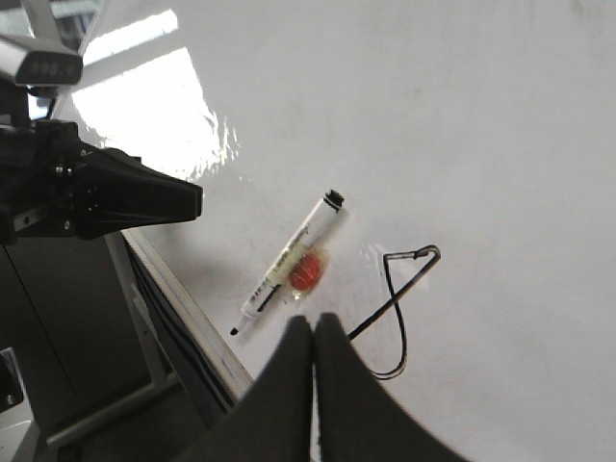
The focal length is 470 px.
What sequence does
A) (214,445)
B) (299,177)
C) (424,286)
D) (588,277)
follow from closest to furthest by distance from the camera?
(214,445) < (588,277) < (424,286) < (299,177)

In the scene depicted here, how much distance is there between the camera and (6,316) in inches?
40.11

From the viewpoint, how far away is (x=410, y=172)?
0.319m

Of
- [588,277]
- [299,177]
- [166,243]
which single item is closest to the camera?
[588,277]

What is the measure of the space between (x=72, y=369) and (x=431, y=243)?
116.2cm

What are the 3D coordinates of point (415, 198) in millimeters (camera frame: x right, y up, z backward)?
(68, 15, -311)

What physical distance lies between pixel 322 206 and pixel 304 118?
9.2cm

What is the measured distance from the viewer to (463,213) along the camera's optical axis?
287 mm

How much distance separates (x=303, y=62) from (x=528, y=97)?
21.0cm

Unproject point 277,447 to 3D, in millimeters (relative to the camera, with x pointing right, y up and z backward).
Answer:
(-4, -30, -62)

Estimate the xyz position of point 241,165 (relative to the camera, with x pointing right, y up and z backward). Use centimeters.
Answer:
(-6.7, 5.3, -44.8)

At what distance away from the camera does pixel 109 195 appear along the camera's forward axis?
11.97 inches

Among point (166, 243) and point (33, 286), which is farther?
point (33, 286)

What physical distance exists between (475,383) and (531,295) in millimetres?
56

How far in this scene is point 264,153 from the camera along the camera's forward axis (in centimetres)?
43.0

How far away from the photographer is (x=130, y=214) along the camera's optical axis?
1.020ft

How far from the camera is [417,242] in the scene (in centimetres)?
30.2

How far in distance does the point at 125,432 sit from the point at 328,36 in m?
1.318

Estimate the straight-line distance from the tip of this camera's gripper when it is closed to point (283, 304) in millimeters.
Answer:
252

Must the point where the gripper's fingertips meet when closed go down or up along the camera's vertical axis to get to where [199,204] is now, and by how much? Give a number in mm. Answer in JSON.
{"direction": "up", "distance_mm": 43}

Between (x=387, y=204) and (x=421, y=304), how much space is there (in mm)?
74

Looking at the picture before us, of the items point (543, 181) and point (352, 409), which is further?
point (543, 181)

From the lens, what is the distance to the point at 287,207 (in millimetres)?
391

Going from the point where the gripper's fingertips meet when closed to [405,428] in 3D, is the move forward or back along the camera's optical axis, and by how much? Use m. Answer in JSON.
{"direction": "back", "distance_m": 0.052}

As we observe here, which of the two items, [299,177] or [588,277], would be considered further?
[299,177]

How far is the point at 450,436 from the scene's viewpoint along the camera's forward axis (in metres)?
0.259

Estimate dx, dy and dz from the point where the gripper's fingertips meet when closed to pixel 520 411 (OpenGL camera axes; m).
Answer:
(0.105, -0.064, -0.123)
